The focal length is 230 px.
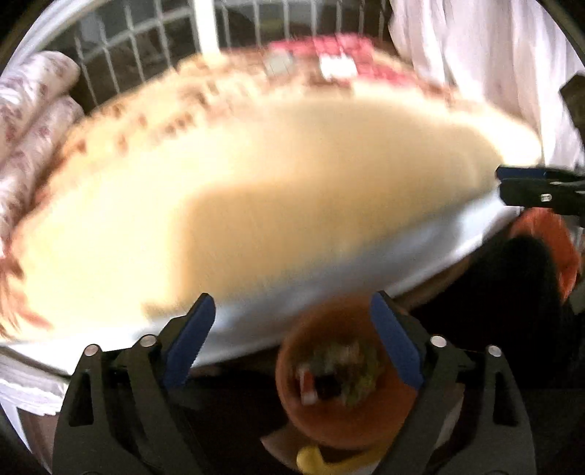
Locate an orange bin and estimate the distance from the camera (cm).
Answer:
(344, 420), 31.9 cm

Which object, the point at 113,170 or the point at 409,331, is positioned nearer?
the point at 409,331

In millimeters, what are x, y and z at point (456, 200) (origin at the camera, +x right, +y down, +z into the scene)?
(151, -35, 167)

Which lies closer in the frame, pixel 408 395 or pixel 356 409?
pixel 408 395

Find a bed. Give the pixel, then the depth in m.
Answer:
(256, 227), 0.132 m

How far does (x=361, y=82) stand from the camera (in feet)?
1.120

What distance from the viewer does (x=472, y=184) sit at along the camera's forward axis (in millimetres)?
169

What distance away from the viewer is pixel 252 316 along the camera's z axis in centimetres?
29.6

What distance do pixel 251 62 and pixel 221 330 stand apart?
0.584m

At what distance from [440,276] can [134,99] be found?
0.956m

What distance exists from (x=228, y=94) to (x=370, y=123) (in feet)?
0.796

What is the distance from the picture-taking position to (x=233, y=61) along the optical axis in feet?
1.473

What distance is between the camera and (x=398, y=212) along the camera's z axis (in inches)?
5.95

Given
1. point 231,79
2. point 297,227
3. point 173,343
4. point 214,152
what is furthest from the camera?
point 231,79

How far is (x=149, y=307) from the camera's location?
11.7cm

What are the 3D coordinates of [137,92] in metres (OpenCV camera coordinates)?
(-0.421, -0.391, 0.398)

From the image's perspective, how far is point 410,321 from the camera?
0.083 metres

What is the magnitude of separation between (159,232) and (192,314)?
6.6cm

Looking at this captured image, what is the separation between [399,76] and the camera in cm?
39.7
